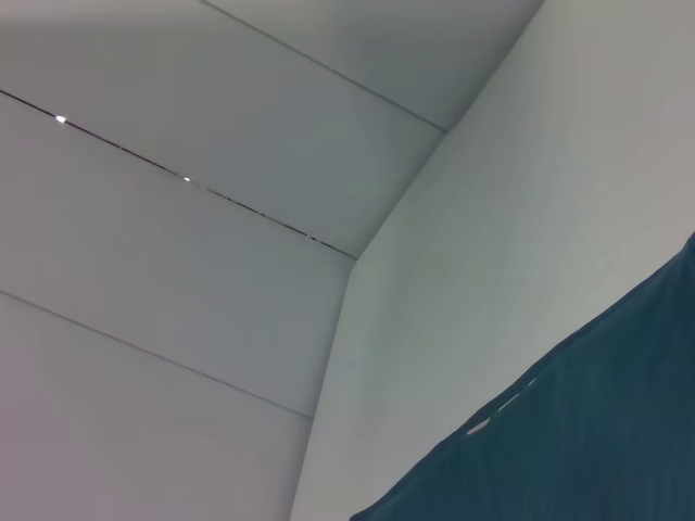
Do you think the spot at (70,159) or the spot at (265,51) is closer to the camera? the spot at (265,51)
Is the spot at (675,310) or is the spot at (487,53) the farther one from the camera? the spot at (487,53)
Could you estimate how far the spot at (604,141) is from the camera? 0.566 m
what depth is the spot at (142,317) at 1.116 m
